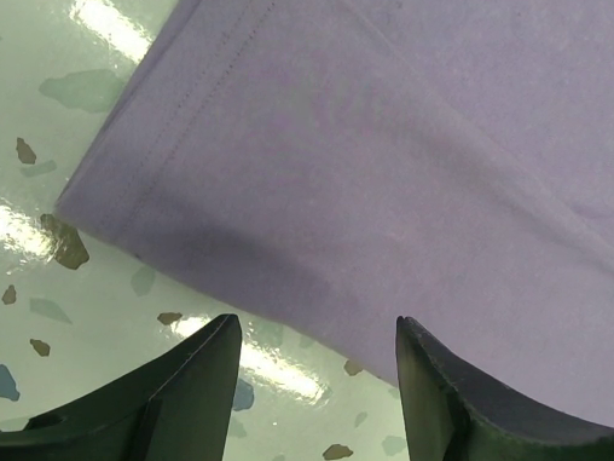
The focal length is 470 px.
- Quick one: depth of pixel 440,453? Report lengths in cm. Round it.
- 8 centimetres.
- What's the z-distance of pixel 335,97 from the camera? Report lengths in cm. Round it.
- 19 centimetres.
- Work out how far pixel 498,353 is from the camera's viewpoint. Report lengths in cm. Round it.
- 24 centimetres.
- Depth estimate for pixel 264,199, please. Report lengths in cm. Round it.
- 19 centimetres.
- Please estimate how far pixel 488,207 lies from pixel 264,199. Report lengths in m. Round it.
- 0.11 metres.
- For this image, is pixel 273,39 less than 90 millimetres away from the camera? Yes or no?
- No.
